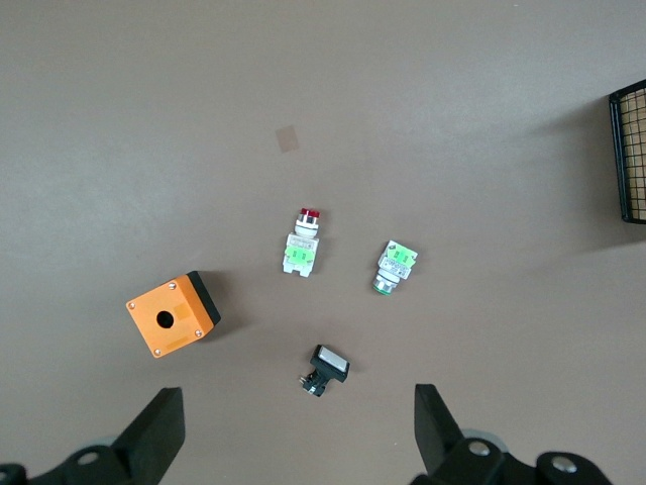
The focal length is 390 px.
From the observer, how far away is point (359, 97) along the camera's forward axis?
1.565 feet

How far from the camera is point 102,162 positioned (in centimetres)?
50.5

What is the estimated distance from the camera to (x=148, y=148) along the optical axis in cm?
49.9

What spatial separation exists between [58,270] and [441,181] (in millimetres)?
523

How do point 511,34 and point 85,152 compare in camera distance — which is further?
point 85,152

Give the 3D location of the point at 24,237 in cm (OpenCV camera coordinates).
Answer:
(-40.8, -1.2, 52.4)

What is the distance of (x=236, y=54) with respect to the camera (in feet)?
1.568

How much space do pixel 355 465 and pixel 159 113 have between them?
1.766ft

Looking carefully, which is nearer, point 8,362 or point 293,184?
point 293,184

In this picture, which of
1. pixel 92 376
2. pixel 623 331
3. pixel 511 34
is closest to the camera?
pixel 511 34

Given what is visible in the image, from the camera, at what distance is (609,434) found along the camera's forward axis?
0.517m

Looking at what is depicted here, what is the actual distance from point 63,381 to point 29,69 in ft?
1.378

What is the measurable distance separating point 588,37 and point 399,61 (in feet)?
0.726

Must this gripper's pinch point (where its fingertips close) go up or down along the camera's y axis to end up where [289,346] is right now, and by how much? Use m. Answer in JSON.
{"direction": "down", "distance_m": 0.070}

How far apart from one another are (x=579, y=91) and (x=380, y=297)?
34.6cm

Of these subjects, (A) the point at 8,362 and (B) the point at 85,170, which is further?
(A) the point at 8,362

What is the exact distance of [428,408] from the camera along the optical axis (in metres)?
0.129

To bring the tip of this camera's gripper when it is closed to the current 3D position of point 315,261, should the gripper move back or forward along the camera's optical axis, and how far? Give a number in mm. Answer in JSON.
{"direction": "forward", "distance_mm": 343}

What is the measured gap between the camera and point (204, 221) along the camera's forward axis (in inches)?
20.01

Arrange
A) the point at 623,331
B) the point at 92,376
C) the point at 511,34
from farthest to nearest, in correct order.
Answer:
the point at 92,376 > the point at 623,331 > the point at 511,34

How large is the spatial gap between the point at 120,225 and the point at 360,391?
389 millimetres

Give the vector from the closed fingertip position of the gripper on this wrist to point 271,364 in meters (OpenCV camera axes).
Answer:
(-0.064, 0.097, 0.365)

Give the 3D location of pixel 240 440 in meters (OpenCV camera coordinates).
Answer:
(-0.120, 0.272, 0.547)

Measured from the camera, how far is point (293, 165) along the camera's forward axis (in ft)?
1.615

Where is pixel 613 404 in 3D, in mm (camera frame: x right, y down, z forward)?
(378, 208, 511)

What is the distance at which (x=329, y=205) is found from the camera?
496mm

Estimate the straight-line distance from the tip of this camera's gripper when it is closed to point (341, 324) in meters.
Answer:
0.356
